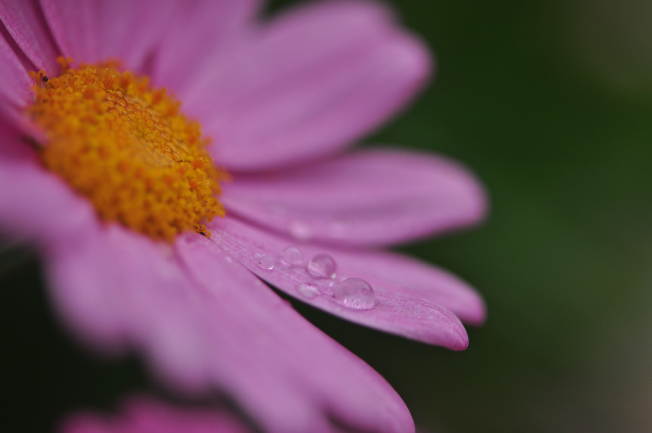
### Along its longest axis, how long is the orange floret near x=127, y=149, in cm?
1.4 centimeters

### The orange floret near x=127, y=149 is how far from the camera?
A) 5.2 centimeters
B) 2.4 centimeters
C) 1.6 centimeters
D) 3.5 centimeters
A

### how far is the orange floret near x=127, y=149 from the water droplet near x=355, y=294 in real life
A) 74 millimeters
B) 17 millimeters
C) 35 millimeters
B

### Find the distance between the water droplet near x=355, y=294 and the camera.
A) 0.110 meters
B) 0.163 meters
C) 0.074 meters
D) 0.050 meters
D

